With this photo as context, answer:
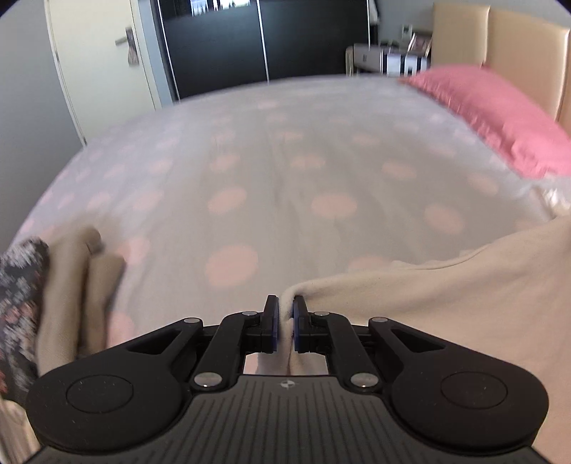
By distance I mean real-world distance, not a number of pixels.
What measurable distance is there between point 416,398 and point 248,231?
35.8 cm

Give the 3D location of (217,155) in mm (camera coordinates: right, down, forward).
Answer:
(-165, -201, 598)

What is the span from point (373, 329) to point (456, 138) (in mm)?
752

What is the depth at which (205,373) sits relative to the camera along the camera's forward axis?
62 millimetres

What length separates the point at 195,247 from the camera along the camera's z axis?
0.38 meters

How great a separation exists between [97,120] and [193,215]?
2.23m

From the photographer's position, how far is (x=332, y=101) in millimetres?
849

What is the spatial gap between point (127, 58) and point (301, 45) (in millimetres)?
1418

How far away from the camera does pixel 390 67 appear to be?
129.3cm

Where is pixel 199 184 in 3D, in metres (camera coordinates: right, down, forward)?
(-0.176, -0.111, 0.511)

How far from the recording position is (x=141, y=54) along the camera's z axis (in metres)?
1.48

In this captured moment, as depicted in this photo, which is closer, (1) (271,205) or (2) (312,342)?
(2) (312,342)

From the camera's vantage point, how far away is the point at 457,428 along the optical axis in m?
0.04

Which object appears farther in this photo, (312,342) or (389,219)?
(389,219)

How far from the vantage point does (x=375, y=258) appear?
33.4 cm

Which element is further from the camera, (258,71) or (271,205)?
(258,71)

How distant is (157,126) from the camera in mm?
880

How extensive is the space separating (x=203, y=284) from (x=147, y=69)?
2134mm

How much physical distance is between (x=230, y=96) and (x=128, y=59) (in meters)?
1.36

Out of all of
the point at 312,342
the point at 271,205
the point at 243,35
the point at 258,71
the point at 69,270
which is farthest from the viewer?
the point at 258,71

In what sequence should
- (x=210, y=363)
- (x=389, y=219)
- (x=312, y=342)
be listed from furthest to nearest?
(x=389, y=219)
(x=312, y=342)
(x=210, y=363)

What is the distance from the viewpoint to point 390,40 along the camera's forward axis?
1.62 m

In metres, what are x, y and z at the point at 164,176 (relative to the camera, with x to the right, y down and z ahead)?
(-0.283, -0.146, 0.561)
